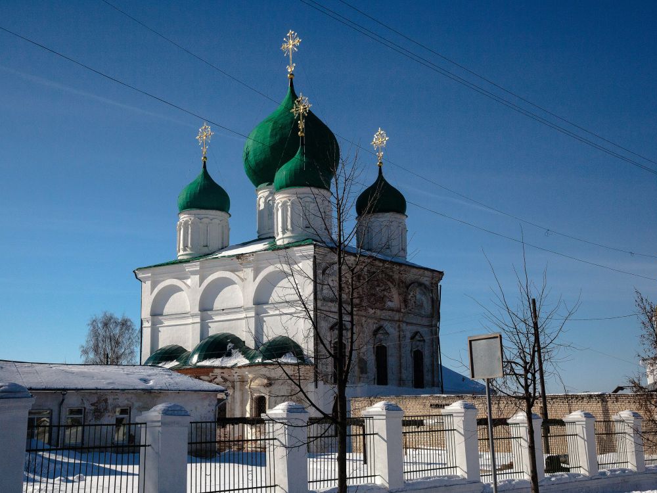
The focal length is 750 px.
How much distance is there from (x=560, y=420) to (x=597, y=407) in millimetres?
5449

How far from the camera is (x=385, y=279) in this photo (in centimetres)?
2736

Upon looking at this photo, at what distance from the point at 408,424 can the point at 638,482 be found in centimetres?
496

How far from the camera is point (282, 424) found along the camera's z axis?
9.98 meters

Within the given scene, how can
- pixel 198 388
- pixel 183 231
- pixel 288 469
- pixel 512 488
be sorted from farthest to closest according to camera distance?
pixel 183 231, pixel 198 388, pixel 512 488, pixel 288 469

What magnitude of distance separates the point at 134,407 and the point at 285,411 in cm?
999

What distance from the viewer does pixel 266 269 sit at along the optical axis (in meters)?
25.8

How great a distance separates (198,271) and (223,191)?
427 cm

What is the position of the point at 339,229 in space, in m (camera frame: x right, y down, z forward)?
(0.13, -0.20, 8.96)

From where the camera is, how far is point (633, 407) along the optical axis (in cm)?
2010

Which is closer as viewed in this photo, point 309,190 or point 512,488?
point 512,488

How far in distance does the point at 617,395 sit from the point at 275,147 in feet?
49.9

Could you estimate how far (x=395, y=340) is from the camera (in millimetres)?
27479

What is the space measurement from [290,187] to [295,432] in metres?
16.7

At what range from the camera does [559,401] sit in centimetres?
2236

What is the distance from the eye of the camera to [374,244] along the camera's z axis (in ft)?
97.7

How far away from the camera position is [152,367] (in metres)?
21.5

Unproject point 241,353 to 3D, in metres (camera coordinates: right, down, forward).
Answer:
(-2.89, 3.54, 24.76)

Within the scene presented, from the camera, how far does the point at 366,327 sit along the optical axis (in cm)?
2609

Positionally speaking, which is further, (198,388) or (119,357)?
(119,357)

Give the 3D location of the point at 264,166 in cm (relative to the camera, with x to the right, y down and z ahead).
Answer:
(-252, -313, 2928)

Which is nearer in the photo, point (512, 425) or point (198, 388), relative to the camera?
point (512, 425)

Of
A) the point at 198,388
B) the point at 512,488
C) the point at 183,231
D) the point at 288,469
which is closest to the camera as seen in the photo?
the point at 288,469
